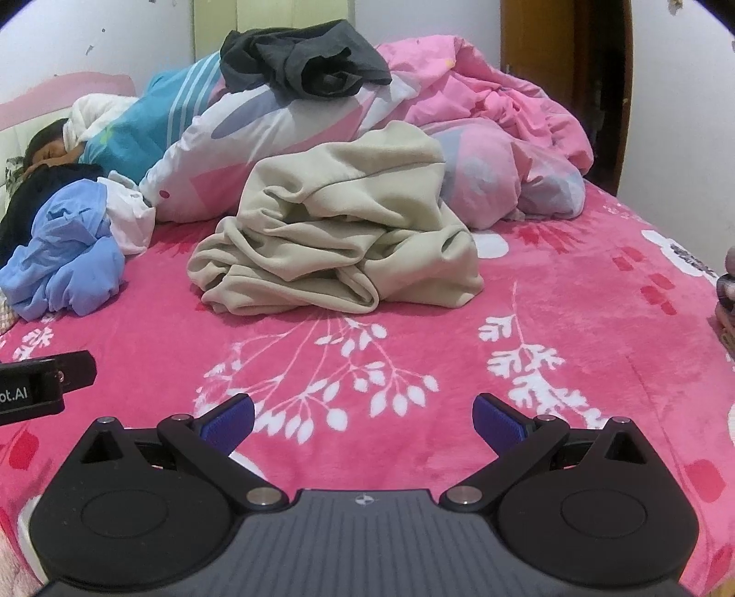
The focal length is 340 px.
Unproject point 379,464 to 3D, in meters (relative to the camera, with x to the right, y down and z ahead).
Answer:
(0.008, 0.095, 0.208)

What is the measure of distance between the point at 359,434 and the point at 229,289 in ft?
0.640

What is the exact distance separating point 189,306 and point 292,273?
0.476 ft

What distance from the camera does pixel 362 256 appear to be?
32.9 centimetres

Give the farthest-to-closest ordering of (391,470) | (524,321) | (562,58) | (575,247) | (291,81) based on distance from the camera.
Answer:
(562,58) > (575,247) > (291,81) > (524,321) > (391,470)

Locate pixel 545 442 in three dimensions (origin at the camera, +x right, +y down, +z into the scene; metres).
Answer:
(0.045, 0.032, 0.075)

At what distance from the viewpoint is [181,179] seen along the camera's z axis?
0.457 metres

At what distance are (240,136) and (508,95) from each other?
2.435 feet

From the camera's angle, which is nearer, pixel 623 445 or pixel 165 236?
pixel 623 445

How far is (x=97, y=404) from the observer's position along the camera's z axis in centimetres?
23.5

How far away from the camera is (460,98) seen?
2.008 feet

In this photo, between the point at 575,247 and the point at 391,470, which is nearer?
the point at 391,470

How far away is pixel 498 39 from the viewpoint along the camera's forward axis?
165.9cm

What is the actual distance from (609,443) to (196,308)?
0.393 meters

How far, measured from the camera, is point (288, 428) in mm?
234

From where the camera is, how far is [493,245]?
18.62 inches

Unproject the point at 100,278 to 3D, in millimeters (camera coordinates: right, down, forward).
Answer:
(-358, -52, 359)

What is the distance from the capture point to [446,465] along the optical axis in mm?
204

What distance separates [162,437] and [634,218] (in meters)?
0.943

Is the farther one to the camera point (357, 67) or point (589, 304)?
point (357, 67)

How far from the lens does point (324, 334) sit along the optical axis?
0.321m

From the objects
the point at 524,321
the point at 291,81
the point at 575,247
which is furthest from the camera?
the point at 575,247

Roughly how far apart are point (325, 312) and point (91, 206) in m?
0.403
